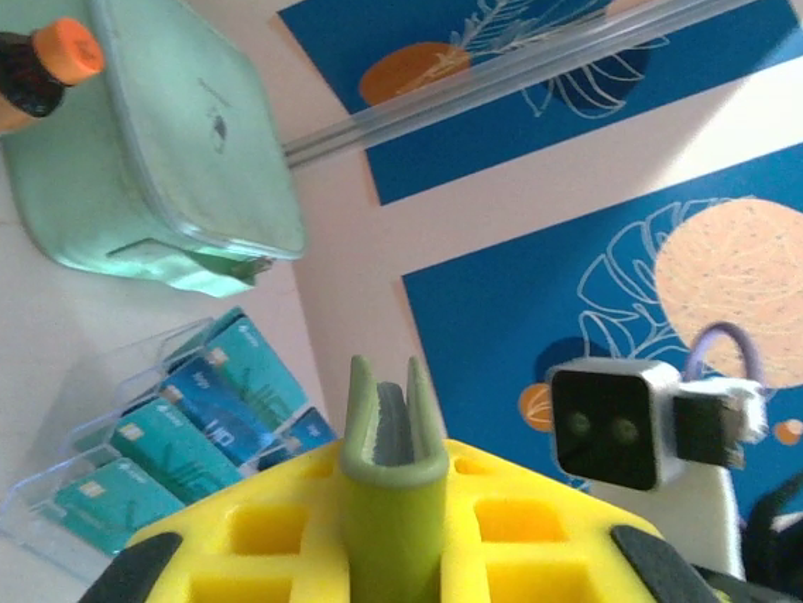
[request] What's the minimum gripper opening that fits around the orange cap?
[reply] 30mm
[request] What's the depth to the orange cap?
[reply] 270mm
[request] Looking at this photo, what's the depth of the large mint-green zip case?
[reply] 326mm
